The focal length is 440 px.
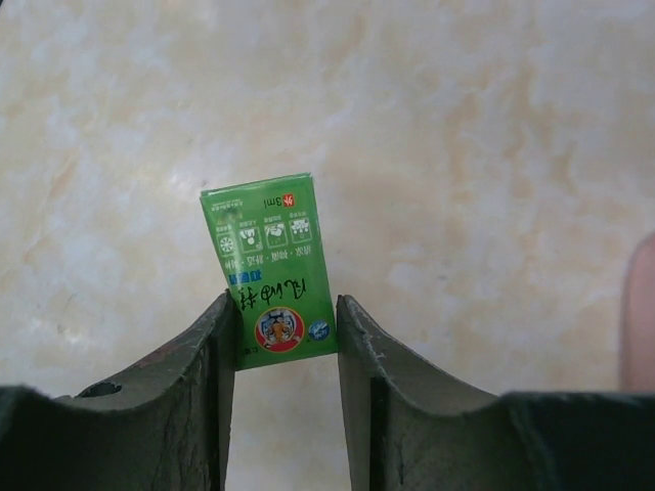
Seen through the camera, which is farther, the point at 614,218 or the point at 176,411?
the point at 614,218

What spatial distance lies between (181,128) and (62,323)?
0.115 metres

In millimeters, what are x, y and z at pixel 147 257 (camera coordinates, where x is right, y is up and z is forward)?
(-90, -6, 217)

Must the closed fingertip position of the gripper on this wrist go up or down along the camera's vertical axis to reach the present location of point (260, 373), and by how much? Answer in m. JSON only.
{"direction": "down", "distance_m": 0.042}

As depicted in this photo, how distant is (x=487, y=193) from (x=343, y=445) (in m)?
0.145

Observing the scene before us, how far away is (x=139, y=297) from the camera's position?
21.5cm

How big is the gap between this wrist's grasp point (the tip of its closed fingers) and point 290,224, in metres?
0.033

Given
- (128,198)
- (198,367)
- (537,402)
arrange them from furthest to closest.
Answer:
(128,198), (198,367), (537,402)

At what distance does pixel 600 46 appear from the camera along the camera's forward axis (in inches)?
9.41

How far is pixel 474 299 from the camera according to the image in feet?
0.742

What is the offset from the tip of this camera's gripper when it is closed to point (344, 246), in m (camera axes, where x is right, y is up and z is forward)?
(0.021, 0.021, 0.075)

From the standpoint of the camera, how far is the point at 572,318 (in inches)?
9.01

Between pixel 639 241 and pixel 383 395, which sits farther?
pixel 639 241

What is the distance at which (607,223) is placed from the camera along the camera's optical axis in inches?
9.18

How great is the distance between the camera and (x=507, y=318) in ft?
0.744

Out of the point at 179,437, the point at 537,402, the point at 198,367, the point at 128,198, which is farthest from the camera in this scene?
the point at 128,198

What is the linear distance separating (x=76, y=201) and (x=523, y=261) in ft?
0.750

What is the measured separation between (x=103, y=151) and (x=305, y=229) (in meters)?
0.145

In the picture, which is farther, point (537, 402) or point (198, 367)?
point (198, 367)

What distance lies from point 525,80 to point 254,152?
14.6 centimetres

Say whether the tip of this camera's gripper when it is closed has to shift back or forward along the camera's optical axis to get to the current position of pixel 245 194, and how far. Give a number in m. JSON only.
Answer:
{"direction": "back", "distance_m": 0.021}

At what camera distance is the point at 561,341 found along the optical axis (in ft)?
0.748

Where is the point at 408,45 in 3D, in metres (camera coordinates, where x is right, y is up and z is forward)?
(0.042, 0.104, 0.232)

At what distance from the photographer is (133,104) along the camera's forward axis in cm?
22.1

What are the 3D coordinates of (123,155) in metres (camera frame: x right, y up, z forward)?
(-0.104, 0.046, 0.219)

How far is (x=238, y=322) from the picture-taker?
13.4 centimetres

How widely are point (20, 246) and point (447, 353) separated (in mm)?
221
